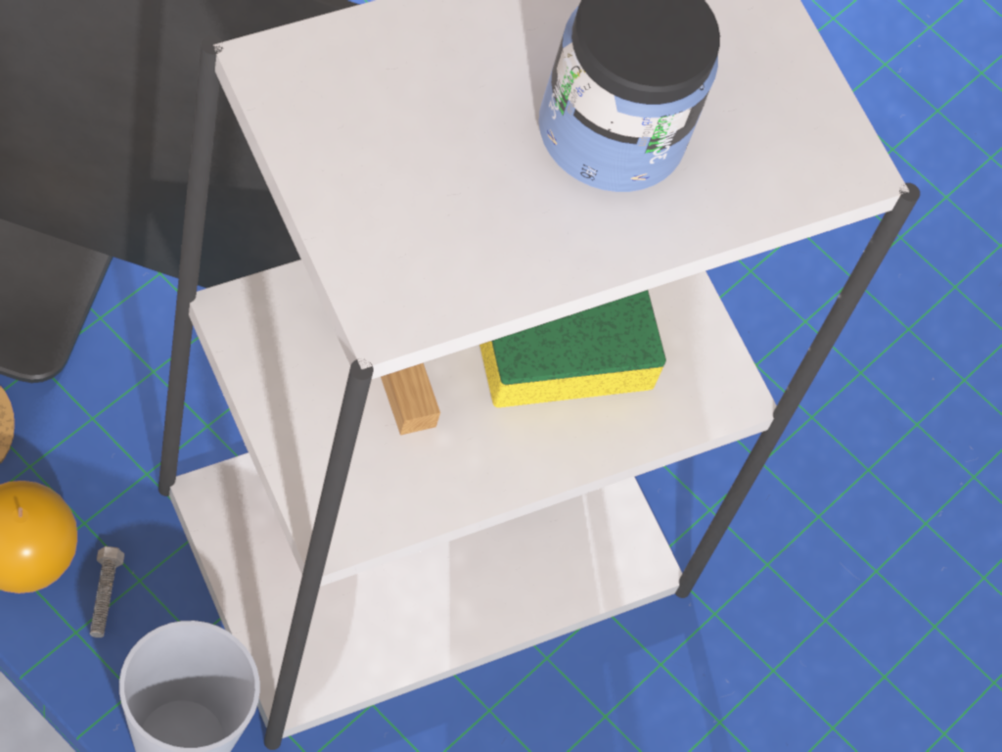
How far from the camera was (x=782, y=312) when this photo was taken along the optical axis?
1955mm

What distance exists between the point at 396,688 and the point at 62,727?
226 mm

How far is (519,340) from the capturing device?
1540 mm

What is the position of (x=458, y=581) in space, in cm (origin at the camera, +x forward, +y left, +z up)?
(179.4, 3.0, -14.3)

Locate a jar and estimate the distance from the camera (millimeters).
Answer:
(628,89), 1244 millimeters

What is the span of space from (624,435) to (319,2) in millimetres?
320

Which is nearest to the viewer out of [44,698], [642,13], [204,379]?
[642,13]

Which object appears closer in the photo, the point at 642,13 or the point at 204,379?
the point at 642,13

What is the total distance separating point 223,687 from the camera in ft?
5.572

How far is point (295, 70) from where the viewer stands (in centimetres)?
132.8

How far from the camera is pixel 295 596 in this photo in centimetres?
176.9

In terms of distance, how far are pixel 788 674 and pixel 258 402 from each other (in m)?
0.489

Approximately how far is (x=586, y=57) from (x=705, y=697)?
0.678 m

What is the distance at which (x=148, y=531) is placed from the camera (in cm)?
179.0

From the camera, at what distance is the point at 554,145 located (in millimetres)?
1313

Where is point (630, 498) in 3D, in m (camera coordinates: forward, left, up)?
(1.845, -0.093, -0.088)

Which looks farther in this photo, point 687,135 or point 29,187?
point 29,187

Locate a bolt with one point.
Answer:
(105, 587)

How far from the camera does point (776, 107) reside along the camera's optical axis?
1.366 m
